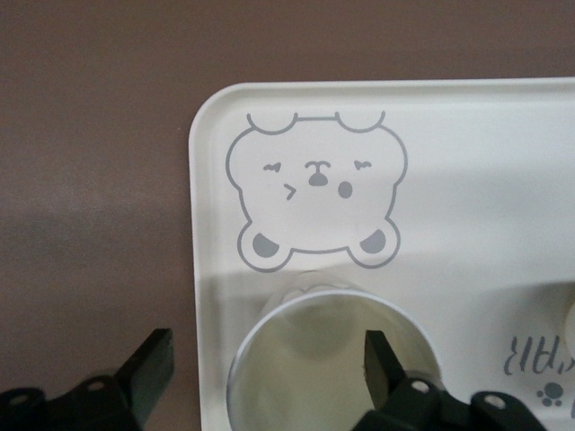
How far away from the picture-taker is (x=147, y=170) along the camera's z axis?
0.200 m

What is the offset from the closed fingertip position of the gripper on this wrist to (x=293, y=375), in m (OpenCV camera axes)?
(0.012, 0.022, 0.022)

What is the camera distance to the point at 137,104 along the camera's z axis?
19.8cm

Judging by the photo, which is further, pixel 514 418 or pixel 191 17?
pixel 191 17

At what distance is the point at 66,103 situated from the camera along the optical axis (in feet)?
0.648

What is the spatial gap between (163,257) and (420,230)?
0.151m

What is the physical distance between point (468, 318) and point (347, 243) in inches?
3.38

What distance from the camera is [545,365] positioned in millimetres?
209

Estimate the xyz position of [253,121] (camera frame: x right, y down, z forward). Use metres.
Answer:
(-0.021, -0.055, 0.197)

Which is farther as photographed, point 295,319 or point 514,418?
point 295,319

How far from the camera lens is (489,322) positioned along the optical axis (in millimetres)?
207

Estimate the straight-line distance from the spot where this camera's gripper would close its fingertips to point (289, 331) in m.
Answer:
0.032

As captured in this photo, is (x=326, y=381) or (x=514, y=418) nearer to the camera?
(x=514, y=418)

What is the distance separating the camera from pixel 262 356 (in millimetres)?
178

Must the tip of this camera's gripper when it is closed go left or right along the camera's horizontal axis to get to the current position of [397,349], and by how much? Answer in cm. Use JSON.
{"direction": "right", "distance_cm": 6.1}

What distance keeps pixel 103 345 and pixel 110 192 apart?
9.0 cm

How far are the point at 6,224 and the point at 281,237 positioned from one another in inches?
6.28

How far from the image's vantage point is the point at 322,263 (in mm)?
202

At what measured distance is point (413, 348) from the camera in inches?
6.17

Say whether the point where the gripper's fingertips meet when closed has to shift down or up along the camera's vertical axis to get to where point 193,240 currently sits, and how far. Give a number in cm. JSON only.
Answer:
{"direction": "up", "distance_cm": 5.1}

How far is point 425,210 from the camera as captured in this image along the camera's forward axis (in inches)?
7.98

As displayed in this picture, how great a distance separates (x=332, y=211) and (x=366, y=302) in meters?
0.054

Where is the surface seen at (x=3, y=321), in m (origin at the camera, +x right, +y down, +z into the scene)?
(-0.168, 0.060, 0.203)

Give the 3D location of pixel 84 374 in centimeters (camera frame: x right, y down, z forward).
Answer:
(-12.2, 9.2, 20.5)

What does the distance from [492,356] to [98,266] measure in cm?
24.0
